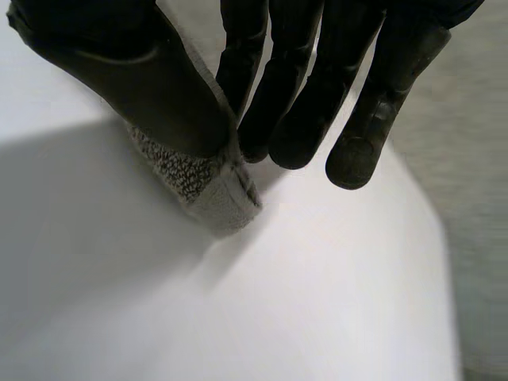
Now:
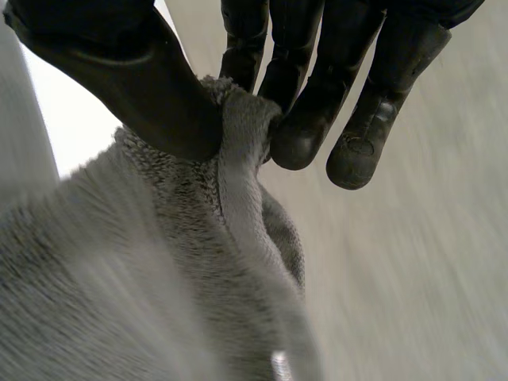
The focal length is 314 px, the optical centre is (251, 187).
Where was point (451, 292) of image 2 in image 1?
[484, 102]
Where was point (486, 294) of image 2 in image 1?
out of view
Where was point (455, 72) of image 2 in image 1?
out of view
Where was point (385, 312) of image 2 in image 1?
[418, 137]
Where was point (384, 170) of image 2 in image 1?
out of view
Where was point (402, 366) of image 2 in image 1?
[436, 183]
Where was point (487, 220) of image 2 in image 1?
out of view
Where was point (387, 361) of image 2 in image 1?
[423, 181]
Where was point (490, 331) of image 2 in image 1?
out of view
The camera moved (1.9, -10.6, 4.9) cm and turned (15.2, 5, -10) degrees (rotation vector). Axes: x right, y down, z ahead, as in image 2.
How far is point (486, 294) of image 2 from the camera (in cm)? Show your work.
In image 1: out of view, so can't triangulate
Estimated depth ≈ 49.3 cm
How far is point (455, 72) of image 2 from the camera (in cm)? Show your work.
In image 1: out of view, so can't triangulate
Estimated depth ≈ 51.3 cm
